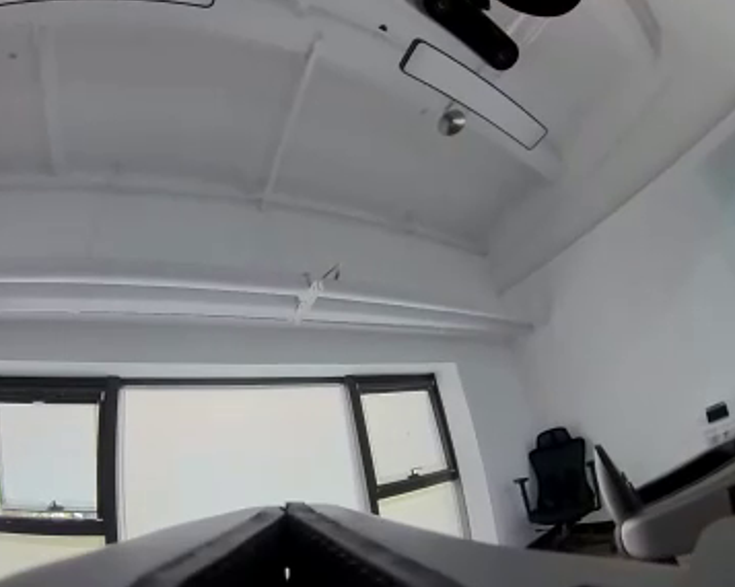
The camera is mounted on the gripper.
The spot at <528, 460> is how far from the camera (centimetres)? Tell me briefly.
Around 258 cm.
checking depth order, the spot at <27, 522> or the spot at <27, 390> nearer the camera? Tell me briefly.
It's the spot at <27, 522>.
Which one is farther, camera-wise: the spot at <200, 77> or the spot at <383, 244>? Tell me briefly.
The spot at <383, 244> sits farther back.
